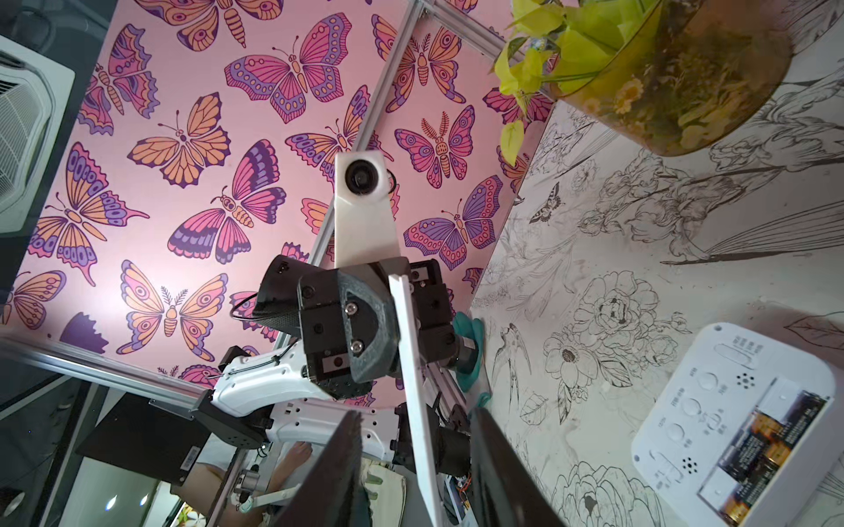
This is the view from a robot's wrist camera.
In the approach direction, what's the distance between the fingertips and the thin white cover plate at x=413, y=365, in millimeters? About 23 millimeters, forward only.
